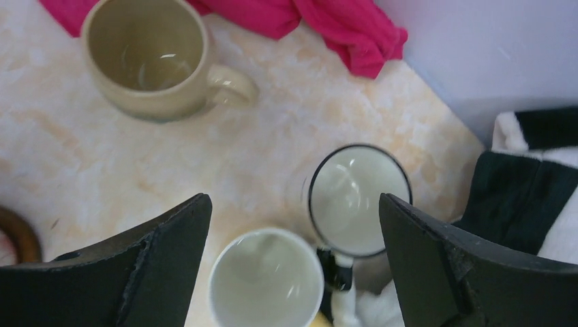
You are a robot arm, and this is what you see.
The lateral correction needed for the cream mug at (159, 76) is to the left.
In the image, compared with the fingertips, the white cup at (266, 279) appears lower.
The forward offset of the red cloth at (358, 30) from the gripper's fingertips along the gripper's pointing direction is 0.21 m.
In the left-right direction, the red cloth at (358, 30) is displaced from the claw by 0.06 m right.
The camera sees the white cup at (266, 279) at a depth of 0.30 m.
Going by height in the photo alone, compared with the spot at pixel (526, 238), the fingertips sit higher.
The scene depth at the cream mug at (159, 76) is 0.30 m.
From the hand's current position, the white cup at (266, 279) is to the left.
